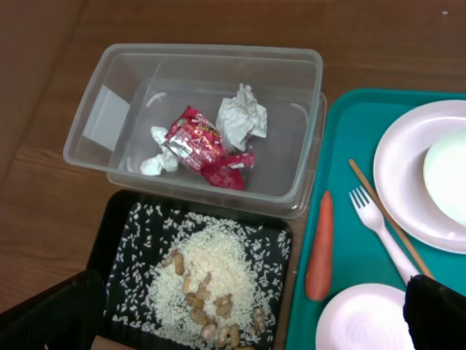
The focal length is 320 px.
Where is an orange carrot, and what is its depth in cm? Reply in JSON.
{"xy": [318, 268], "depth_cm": 36.3}
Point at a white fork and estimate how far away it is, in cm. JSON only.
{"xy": [370, 215], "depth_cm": 38.4}
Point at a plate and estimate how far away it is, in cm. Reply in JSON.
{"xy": [437, 117], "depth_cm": 39.6}
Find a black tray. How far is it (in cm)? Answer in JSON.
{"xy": [124, 334], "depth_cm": 41.9}
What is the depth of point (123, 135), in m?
0.49
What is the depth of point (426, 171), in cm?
35.8
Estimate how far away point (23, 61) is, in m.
0.57
